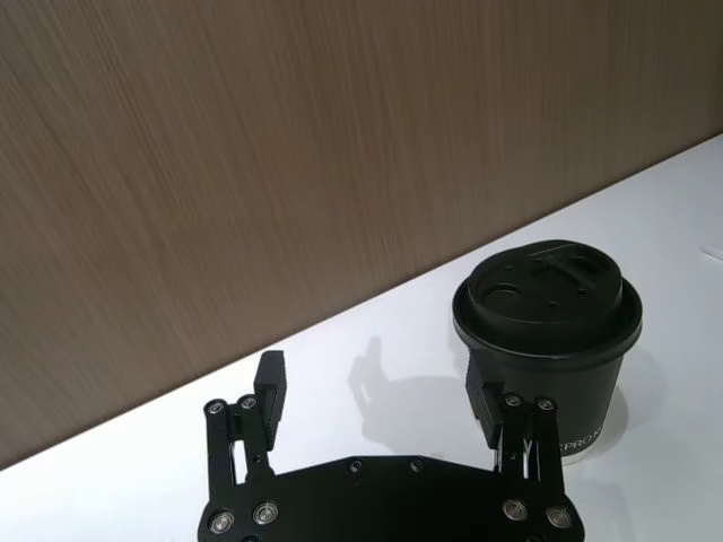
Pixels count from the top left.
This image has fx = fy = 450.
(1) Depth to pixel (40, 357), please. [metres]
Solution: 0.324 m
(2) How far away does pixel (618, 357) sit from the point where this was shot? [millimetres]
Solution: 194 mm
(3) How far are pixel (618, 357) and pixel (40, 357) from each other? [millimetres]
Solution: 373 mm
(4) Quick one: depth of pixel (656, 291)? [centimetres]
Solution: 35.6 cm
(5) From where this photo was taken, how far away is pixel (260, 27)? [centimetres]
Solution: 30.7 cm
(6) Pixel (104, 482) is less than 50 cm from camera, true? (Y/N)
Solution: Y
